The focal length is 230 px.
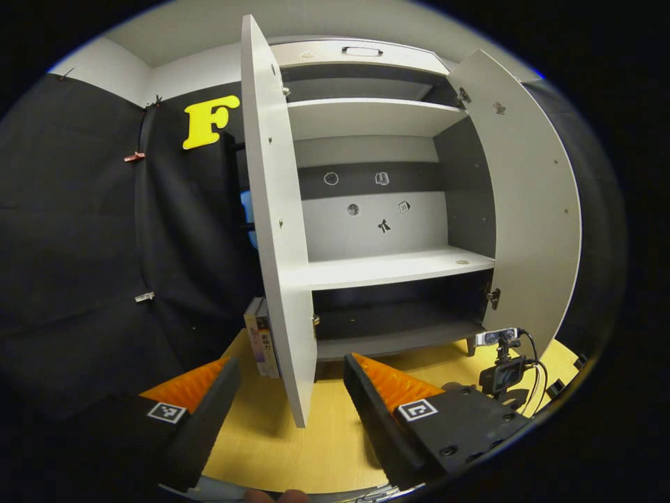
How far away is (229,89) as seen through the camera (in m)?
0.761

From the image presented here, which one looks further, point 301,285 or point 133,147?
point 133,147

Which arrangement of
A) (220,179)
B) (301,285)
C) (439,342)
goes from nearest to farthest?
(301,285), (439,342), (220,179)

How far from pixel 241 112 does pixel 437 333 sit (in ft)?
4.062

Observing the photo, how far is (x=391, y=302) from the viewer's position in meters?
0.732

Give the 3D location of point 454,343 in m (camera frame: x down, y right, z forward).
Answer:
(0.330, 0.413, 0.603)

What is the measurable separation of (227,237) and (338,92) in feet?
2.606

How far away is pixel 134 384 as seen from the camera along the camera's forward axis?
0.438 meters

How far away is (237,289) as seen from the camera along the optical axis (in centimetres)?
91.5

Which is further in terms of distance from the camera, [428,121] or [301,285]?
[428,121]

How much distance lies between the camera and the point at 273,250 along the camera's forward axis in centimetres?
18.5

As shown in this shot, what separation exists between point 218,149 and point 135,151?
42.1 centimetres

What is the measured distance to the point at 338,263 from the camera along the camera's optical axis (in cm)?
64.2

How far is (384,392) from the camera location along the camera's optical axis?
0.304ft

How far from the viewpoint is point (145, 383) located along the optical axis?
0.499 meters

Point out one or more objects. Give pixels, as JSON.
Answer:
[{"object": "stand", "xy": [500, 363]}]

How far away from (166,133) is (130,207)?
0.468 m

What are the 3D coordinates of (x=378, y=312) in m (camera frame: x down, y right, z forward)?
(0.213, 0.142, 0.665)
